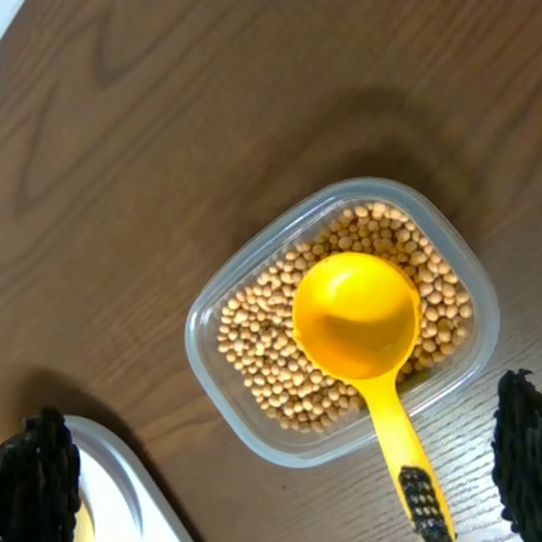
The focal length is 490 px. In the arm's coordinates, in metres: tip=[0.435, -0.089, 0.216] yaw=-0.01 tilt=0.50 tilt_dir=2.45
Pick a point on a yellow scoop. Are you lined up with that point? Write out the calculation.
Yellow scoop: pixel (357, 298)
Spot straight below the gripper: (395, 303)
Offset right in the image ≈ -0.019 m
Offset up in the image ≈ 0.001 m
Image right, in the arm's axes = (cos(yaw), sin(yaw)) = (cos(-0.01), sin(-0.01)) = (1.000, -0.010)
Image up, in the arm's axes = (-sin(yaw), cos(yaw)) = (0.010, 1.000)
Move = offset right · image right + offset up · image up = -0.019 · (1.000, -0.010) + 0.001 · (0.010, 1.000) = (-0.019, 0.001) m
New position = tip + move = (0.435, -0.089) + (-0.019, 0.001) = (0.416, -0.088) m
Length of the move = √((-0.019)² + 0.001²) = 0.019 m
Lined up (within 0.02 m)? 0.019 < 0.02, so yes
